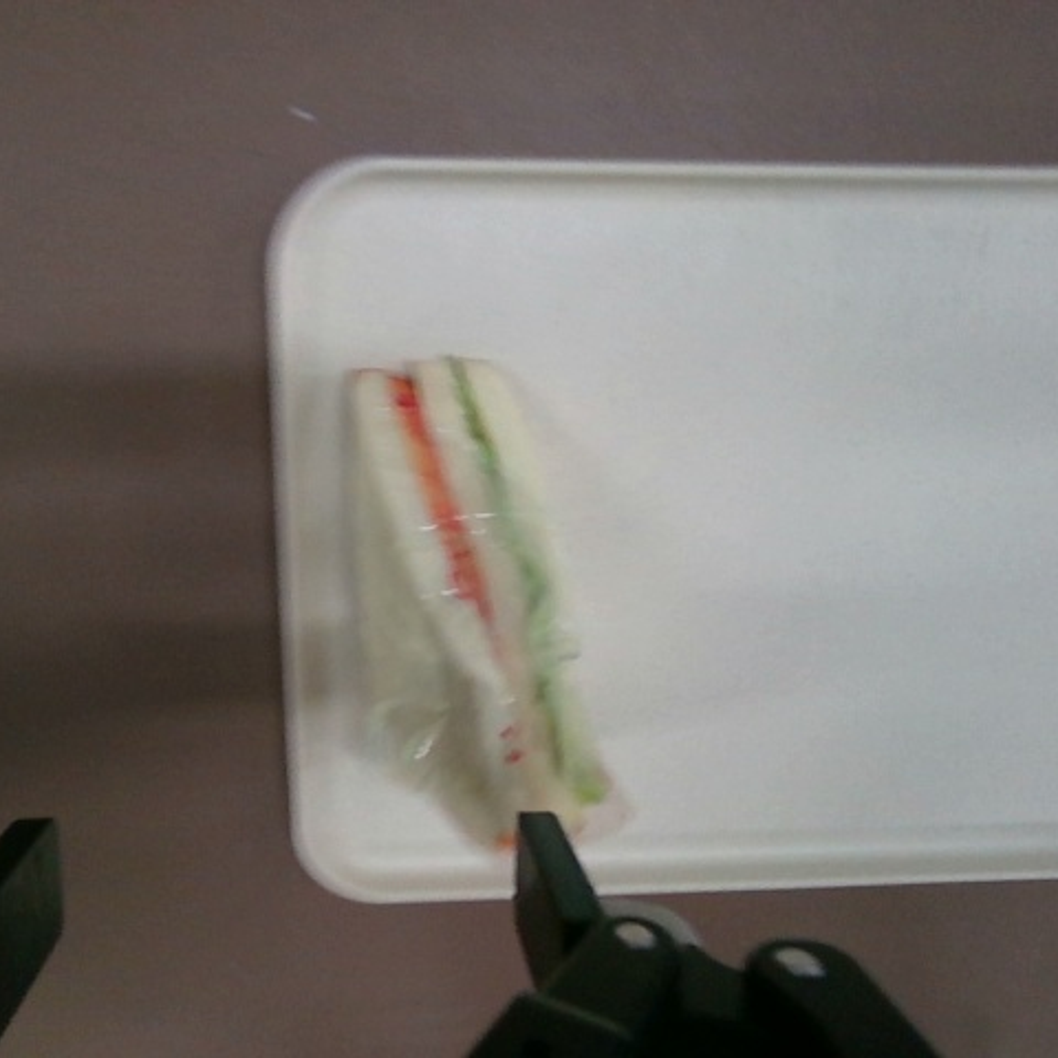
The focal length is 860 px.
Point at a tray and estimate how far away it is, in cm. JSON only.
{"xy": [803, 395], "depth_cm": 29.4}
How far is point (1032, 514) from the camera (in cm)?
31.1
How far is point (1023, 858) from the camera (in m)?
0.357
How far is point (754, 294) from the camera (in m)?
0.283
